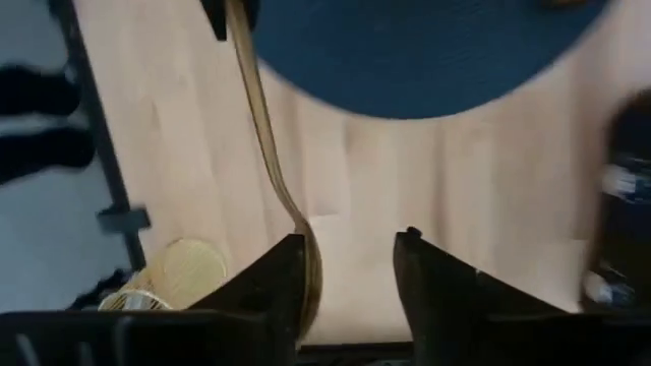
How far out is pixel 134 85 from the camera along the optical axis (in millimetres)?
319

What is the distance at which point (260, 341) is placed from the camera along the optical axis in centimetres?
5.5

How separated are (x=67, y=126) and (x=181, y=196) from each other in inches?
5.22

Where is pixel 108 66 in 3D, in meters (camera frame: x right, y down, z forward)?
(-0.208, -0.115, 0.315)

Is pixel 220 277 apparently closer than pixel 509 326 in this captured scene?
No

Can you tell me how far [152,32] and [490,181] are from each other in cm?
35.1

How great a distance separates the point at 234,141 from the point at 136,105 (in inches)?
4.06

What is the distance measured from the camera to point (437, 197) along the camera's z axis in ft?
1.074

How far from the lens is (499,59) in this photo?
11.08 inches

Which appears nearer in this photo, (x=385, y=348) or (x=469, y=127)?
(x=469, y=127)

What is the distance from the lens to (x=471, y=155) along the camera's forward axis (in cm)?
31.3

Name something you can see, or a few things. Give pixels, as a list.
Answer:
- gold spoon (267, 143)

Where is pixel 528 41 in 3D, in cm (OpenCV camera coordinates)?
(17.4, -12.2, 27.5)

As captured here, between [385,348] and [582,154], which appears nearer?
[582,154]

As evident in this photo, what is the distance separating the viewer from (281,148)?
0.326 m

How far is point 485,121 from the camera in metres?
0.302

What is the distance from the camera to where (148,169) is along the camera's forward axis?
0.343 metres

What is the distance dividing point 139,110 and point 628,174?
445 mm
